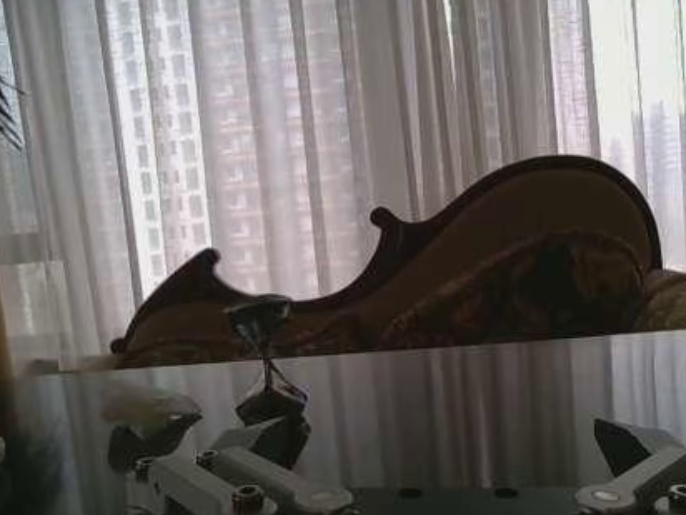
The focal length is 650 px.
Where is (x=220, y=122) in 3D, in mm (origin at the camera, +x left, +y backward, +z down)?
(476, -2656, -533)

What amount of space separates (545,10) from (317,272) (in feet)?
4.409

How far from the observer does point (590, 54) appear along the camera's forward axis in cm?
241.7

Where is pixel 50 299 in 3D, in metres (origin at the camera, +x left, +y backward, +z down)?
(1.216, -2.851, 0.177)

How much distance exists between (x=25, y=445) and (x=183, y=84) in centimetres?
231.0

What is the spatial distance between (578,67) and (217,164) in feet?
4.792

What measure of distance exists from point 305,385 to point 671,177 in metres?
2.236

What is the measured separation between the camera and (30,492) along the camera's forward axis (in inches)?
17.36

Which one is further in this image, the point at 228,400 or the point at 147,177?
the point at 147,177

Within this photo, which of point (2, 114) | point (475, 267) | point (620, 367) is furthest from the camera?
point (2, 114)

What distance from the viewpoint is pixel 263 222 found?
8.716ft

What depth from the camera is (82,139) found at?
2.766 meters

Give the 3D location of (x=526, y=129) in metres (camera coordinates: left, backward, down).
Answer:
(-0.716, -2.482, -0.499)

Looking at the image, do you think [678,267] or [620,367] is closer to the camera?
[620,367]

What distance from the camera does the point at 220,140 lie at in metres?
2.661

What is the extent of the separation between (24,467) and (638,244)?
1699mm

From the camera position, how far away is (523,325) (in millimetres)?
1623

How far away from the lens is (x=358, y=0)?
2539mm

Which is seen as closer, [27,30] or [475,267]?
[475,267]

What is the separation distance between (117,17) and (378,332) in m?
1.760

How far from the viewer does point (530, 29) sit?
8.067 feet

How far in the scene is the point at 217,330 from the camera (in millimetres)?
1993

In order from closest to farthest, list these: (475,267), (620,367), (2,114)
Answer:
(620,367), (475,267), (2,114)
